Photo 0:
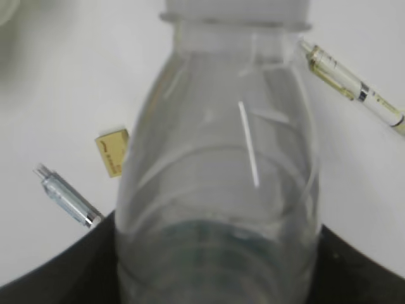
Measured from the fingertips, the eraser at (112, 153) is 14.1 cm away.
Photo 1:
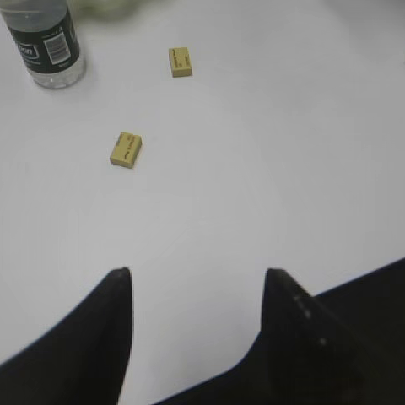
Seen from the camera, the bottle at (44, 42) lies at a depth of 38.6 cm.
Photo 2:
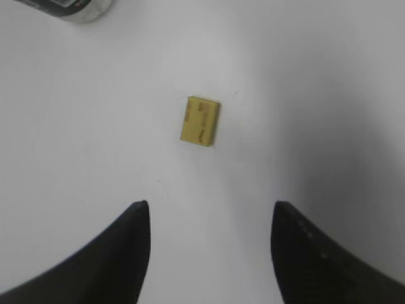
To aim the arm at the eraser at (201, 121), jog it 0.4 cm left and 1.2 cm up.
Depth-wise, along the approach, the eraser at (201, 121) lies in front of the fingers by 10.4 cm.
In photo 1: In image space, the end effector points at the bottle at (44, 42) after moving up.
